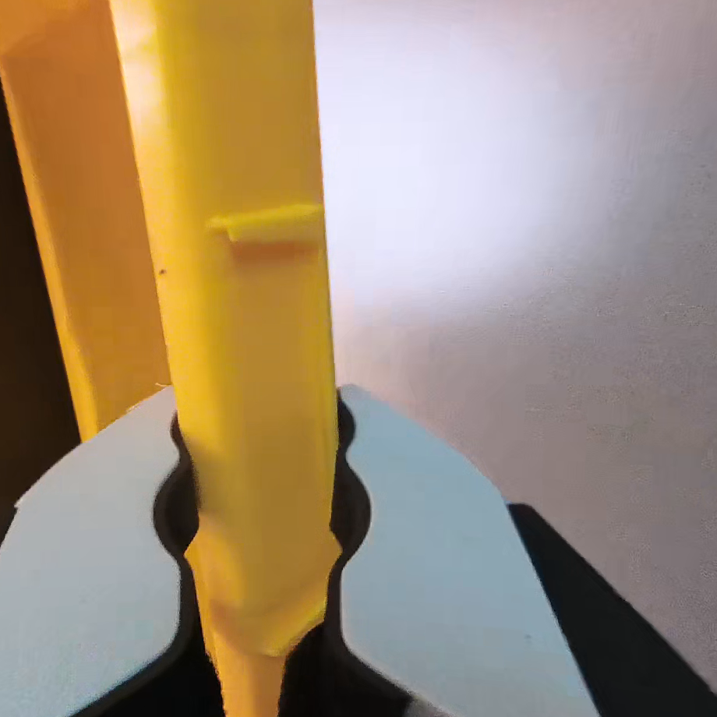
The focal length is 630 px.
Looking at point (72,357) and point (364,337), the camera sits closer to point (72,357).
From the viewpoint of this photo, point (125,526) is 8.2 cm away.
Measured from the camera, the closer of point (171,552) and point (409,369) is point (171,552).
